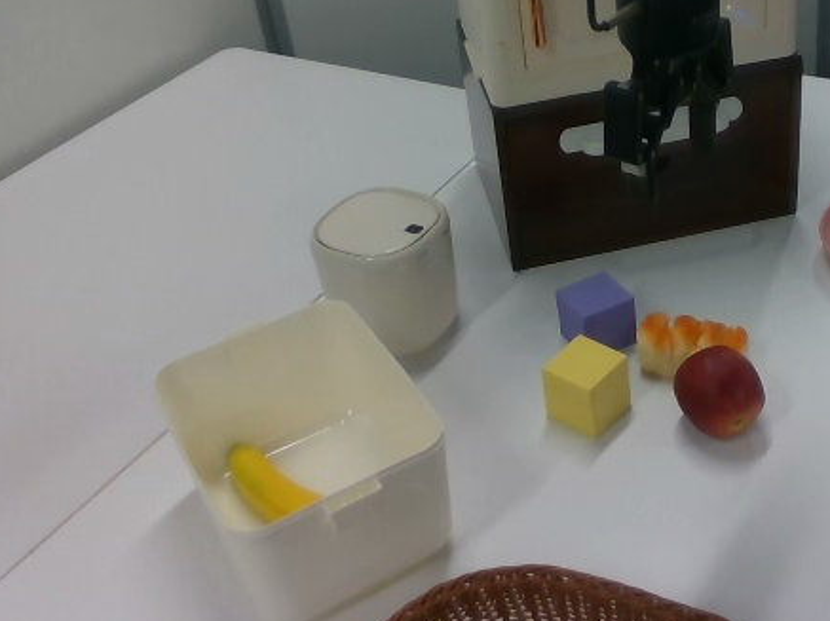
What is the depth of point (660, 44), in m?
0.819
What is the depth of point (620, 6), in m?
0.830
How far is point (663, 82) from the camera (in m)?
0.842
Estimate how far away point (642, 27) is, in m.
0.817
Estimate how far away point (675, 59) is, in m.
0.848
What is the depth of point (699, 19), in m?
0.814
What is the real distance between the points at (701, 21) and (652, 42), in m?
0.037
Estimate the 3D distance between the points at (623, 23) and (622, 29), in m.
0.007
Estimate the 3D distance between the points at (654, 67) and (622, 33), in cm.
3.6
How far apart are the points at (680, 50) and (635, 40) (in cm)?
3.4
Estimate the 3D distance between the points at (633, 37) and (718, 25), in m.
0.063
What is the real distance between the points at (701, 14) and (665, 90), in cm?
6.5
